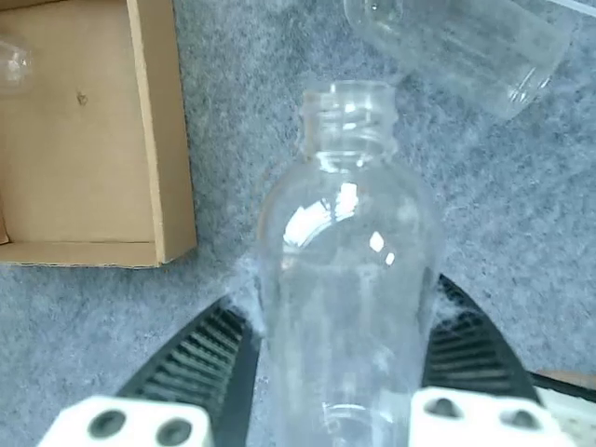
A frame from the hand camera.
Pixel 166,336 nearer to the lens than the cardboard box near 163,140?
No.
What's the z-distance of pixel 292,152 from the camera?
23.6 cm.
Which is closer: pixel 169,319, pixel 451,59?
Pixel 451,59.
